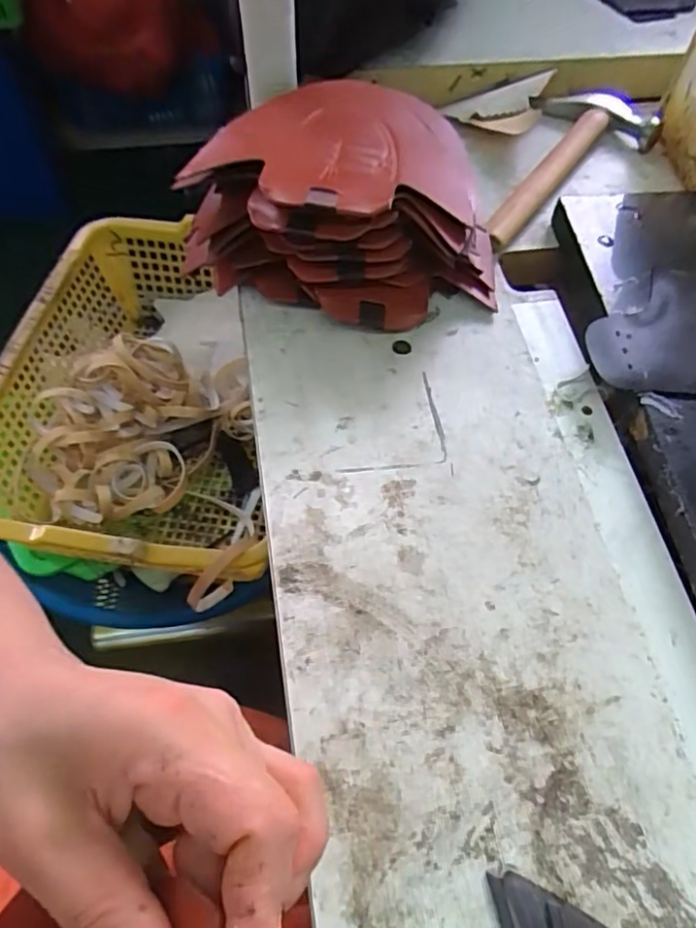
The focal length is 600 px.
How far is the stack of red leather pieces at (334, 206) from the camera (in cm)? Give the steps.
Opposite edges: (186, 245), (492, 245)
Actual size ≈ 23.6 cm
Apparent size = 492 - 186 = 306 px
Distance from the camera = focal length · actual size / apparent size = 600 · 23.6 / 306 = 46.3 cm
